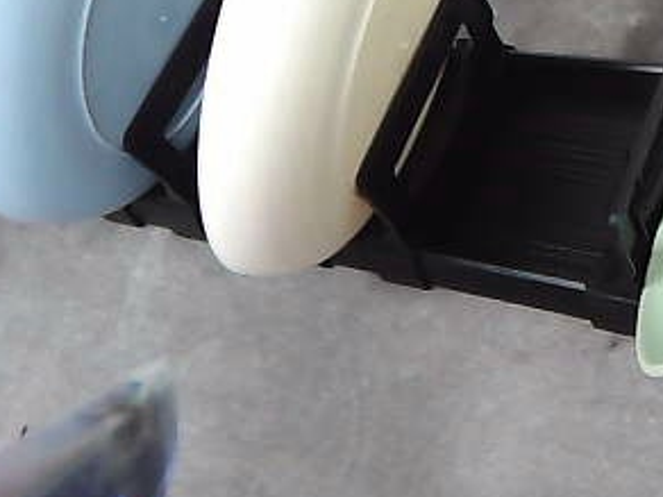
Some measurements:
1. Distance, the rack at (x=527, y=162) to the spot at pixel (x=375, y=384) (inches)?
Estimated: 4.5in.
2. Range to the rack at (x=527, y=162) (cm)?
43.5cm.
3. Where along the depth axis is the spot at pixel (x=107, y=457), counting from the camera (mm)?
115mm.
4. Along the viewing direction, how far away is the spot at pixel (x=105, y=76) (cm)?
Somewhere near 42.0cm.
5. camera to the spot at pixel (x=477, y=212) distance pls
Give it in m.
Close to 0.432m.
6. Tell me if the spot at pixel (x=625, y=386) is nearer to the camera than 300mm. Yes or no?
No.
